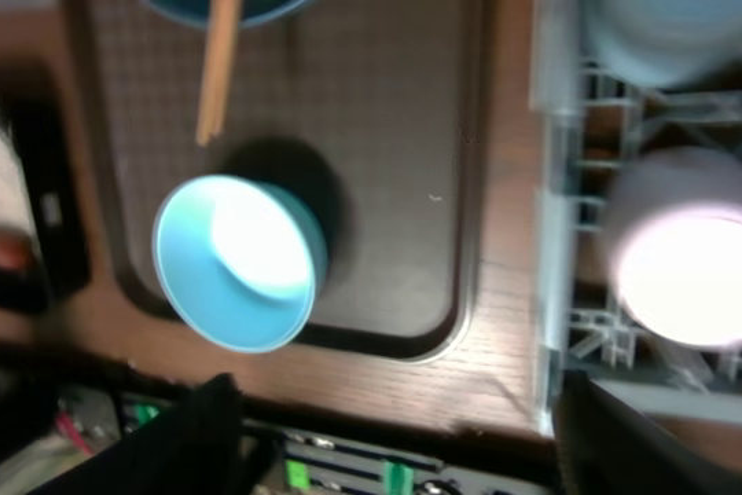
Question: Is the light blue cup at [241, 252] less than 0.2 m from the gripper's fingertips?
Answer: Nope

Question: Robot, how far forward along the gripper's pointing direction is the brown tray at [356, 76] from your fingertips?
Answer: Approximately 0.224 m

Question: Depth to the slim wooden chopstick at [213, 123], please.
Answer: Approximately 0.238 m

Question: To aim at the brown tray, where should the TCP go, across and up or down?
Answer: Left: 0.021 m, up: 0.052 m

